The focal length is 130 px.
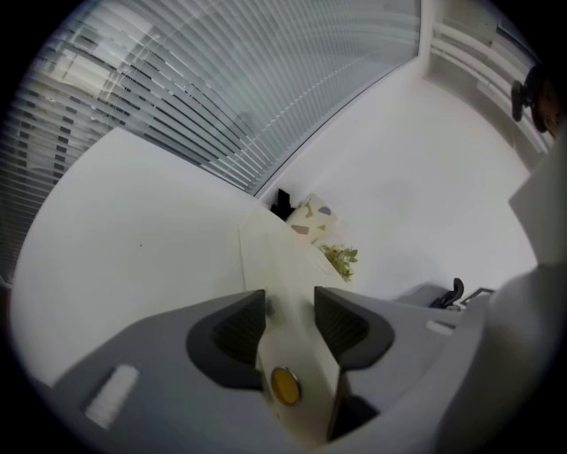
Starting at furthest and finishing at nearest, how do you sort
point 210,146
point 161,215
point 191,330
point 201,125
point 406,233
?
point 406,233 > point 210,146 > point 201,125 > point 161,215 > point 191,330

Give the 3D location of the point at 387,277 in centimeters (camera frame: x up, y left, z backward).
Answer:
(-24.0, -49.0, -52.3)

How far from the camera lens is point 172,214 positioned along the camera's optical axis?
13.7 centimetres

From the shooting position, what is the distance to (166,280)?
0.084m

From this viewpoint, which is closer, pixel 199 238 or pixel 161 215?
pixel 161 215

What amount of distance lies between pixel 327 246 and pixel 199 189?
0.522 metres

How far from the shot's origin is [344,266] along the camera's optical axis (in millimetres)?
506

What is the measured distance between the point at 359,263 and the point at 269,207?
20.20 inches

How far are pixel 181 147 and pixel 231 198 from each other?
20.7 cm

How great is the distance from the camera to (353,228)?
62.6 centimetres

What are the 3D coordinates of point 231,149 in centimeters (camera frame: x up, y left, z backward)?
(25.3, 17.3, -38.4)

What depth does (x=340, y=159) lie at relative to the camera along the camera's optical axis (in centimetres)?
69.0

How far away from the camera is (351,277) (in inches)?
23.36

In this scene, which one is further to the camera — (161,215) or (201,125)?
(201,125)

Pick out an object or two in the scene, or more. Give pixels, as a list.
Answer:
- cream sheet (275, 258)

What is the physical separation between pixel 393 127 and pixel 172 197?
42.03 inches

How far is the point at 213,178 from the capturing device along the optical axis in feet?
1.138

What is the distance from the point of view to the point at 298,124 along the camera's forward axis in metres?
0.451
